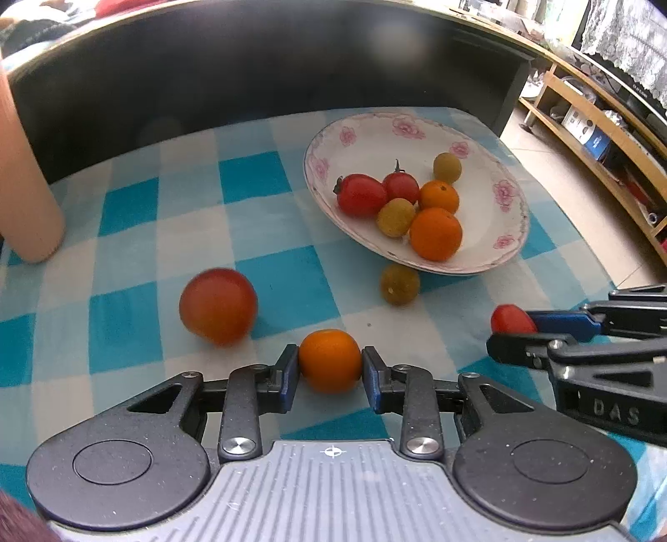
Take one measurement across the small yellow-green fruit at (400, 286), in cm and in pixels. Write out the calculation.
Actual span ≈ 2.6 cm
Edge pixels: (380, 280), (419, 292)
Span in pixels = sqrt((419 - 380)^2 + (292 - 280)^2) = 41 px
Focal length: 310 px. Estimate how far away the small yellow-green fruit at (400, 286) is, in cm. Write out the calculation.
Depth = focal length * actual span / span in pixels = 310 * 2.6 / 41 = 19.7 cm
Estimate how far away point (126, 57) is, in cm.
16.6
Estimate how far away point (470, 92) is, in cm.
32.6
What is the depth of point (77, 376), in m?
0.14
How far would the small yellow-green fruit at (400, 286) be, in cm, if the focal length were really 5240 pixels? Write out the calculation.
Depth = focal length * actual span / span in pixels = 5240 * 2.6 / 41 = 332.3 cm
